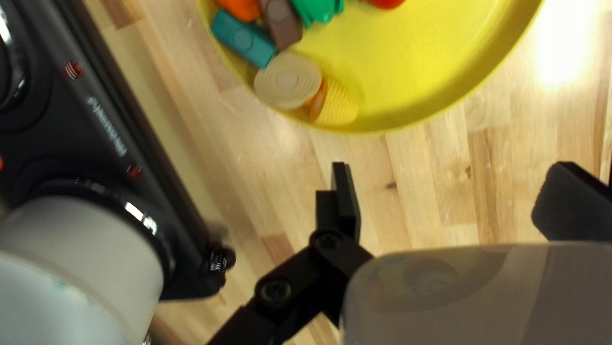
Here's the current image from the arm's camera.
The vector from the surface at (x=157, y=78) to the surface at (x=47, y=298) has a length of twenty-one centimetres.
A string stretched from the surface at (x=453, y=166) to the surface at (x=329, y=43) would measure seventeen centimetres.
From the viewpoint of this photo, the surface at (x=157, y=78) is thirty-three centimetres away.
The camera is separated from the surface at (x=329, y=43) by twenty-eight centimetres.
The surface at (x=27, y=319) lies at a distance from the surface at (x=422, y=156) of about thirty-five centimetres.
The distance between the lens and the surface at (x=27, y=319) is twenty-five centimetres.
Between the surface at (x=47, y=298) and the surface at (x=453, y=166), the greater distance from the camera belongs to the surface at (x=453, y=166).
